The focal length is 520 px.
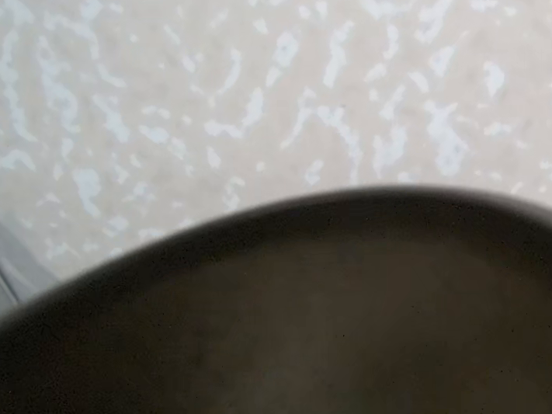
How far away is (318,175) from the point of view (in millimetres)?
212

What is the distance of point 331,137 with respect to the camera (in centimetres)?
20.3

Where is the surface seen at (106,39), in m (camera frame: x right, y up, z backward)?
(-0.055, 0.054, -0.211)

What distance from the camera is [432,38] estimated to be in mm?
175

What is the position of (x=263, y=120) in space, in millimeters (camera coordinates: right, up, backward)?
(-2, 30, -208)

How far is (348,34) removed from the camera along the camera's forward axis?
18.4cm

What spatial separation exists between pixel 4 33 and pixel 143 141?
5.5 centimetres

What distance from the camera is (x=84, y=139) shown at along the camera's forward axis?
9.23 inches

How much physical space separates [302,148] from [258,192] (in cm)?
2.7

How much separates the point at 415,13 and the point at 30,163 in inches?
6.54

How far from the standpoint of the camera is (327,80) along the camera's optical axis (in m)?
0.194

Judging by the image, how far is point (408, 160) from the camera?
197mm

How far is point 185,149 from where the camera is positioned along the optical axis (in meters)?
0.224

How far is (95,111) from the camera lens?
8.95 inches

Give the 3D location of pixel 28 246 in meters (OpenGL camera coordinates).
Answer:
(-0.105, -0.019, -0.271)
